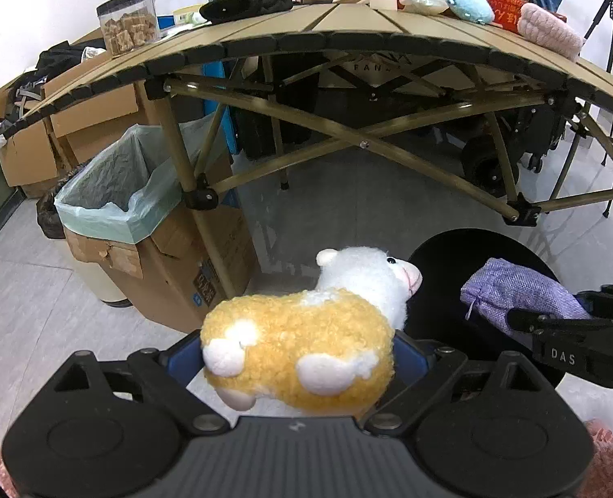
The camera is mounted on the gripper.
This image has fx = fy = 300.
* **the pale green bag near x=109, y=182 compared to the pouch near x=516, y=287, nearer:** The pouch
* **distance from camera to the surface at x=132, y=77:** 0.16 m
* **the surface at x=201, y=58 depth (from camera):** 0.15 m
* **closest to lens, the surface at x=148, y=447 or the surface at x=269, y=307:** The surface at x=148, y=447
